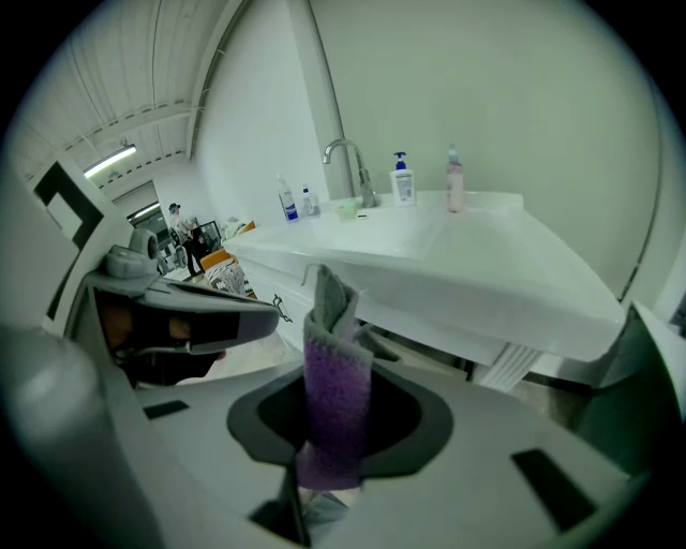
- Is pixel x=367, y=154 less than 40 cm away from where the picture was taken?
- No
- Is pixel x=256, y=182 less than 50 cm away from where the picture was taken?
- No
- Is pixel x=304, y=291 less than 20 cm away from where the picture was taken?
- No
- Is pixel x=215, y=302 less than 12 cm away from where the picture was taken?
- Yes
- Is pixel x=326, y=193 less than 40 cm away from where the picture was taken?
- No
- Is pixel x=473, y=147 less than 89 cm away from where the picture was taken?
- Yes
